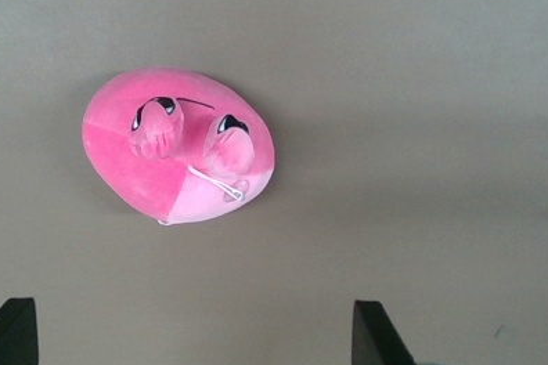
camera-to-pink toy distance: 18 in
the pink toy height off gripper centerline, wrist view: Up by 1 in
